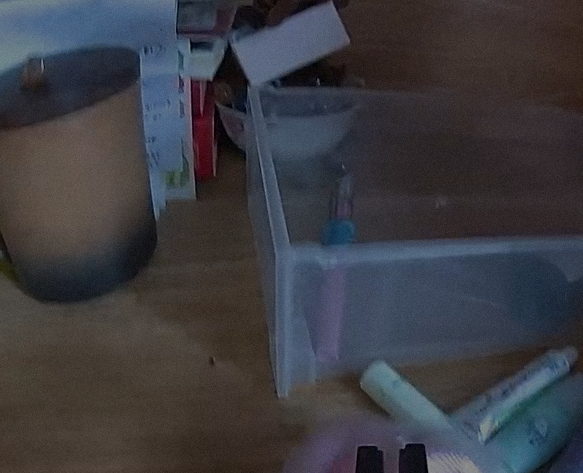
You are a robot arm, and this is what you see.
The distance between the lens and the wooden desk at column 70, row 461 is 17.9 cm.
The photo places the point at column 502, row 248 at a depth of 17.4 cm.
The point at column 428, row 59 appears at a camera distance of 40.0 cm.
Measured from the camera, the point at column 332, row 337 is 19.4 cm away.
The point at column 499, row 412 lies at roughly 18.5 cm from the camera.
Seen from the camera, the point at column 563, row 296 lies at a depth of 20.5 cm.
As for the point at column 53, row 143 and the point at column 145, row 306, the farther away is the point at column 145, row 306.
